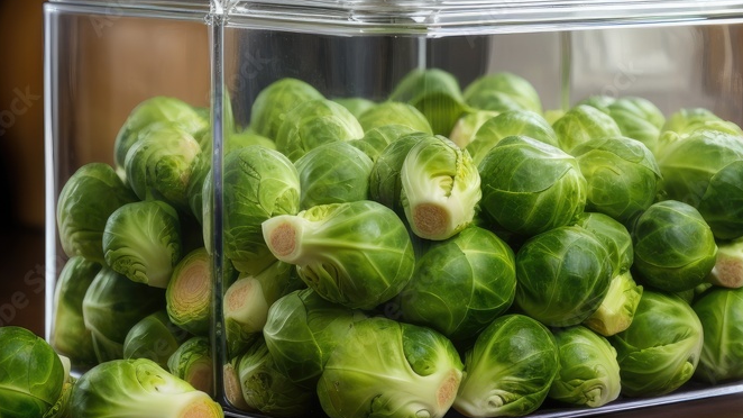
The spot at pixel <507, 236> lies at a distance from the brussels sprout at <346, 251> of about 2.3 in.
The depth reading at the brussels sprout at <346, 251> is 24.5 in.
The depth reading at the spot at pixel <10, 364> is 25.1 in.
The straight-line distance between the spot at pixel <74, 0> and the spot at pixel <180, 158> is 3.2 in.
